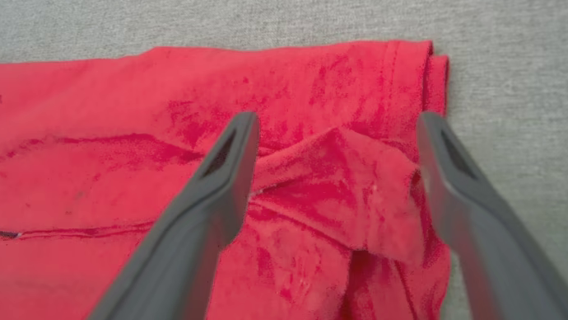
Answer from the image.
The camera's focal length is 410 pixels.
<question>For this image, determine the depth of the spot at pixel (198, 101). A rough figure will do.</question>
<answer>Roughly 17 centimeters.</answer>
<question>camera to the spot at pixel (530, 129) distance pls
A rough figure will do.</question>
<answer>Roughly 13 centimeters.</answer>
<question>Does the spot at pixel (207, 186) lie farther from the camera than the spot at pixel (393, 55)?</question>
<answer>Nope.</answer>
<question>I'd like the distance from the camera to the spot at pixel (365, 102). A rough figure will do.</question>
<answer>Roughly 15 centimeters.</answer>
